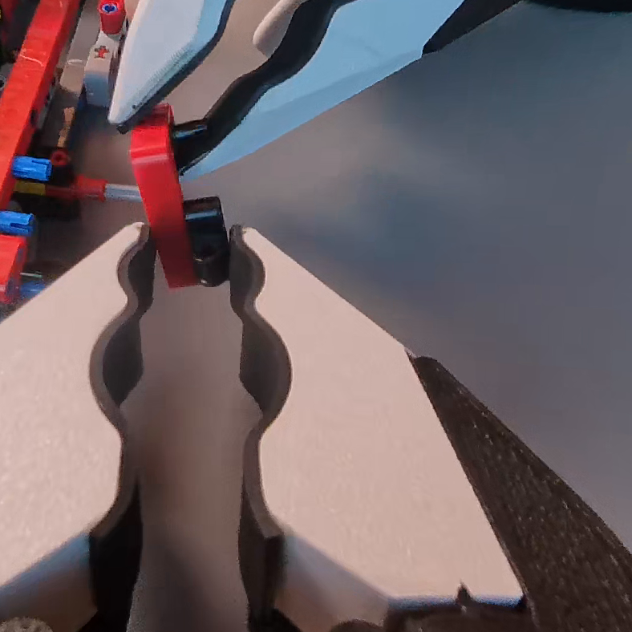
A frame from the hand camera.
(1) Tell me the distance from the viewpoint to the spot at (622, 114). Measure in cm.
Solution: Roughly 25 centimeters from the viewpoint.
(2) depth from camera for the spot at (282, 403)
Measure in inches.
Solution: Approximately 3 inches.
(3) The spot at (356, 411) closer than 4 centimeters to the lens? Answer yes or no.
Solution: No.
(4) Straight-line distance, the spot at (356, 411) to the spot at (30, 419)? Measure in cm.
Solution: Somewhere around 4 centimeters.
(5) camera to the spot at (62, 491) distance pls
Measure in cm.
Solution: Somewhere near 7 centimeters.
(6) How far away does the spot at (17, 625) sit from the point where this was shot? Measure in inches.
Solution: The depth is 2 inches.
